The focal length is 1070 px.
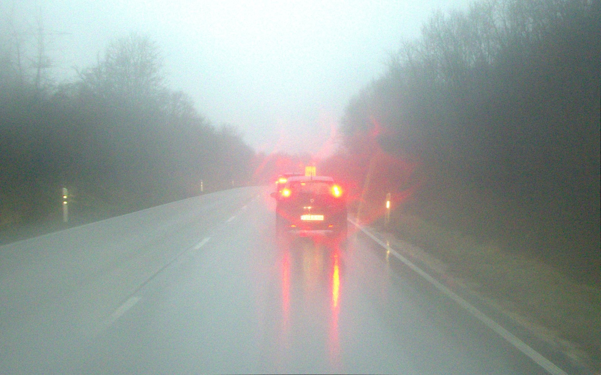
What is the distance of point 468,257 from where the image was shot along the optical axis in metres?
18.7

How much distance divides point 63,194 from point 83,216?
2.79 ft

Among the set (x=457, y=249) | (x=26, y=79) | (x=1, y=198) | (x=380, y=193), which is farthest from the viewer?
(x=26, y=79)

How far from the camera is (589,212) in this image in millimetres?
23960

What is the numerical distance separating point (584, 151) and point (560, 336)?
15.3 m

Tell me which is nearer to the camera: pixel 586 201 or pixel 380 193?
pixel 586 201

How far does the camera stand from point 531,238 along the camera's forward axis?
33.6m

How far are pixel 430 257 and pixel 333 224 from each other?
3.98 metres

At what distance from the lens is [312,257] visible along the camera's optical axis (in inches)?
938

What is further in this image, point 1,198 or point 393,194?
point 1,198

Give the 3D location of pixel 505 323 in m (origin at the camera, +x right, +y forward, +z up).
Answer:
(2.36, 12.20, -1.58)

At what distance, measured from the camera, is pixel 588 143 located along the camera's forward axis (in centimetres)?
2482

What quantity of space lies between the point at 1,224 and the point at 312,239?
11.5 m

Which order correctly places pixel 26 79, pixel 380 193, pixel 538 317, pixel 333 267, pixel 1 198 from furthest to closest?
pixel 26 79
pixel 1 198
pixel 380 193
pixel 333 267
pixel 538 317

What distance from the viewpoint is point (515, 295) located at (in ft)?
45.3

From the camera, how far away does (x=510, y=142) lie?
33.8 meters

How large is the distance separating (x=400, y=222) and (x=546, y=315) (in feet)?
63.1

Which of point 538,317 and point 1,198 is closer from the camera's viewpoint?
point 538,317

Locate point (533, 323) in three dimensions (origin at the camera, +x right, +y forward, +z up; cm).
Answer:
(249, 1137, -148)

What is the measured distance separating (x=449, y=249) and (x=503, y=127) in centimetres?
1312

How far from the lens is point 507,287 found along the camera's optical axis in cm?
1397

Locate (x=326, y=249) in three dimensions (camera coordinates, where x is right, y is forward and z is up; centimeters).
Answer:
(61, 2388, -145)

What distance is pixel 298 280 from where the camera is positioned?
23.7 meters
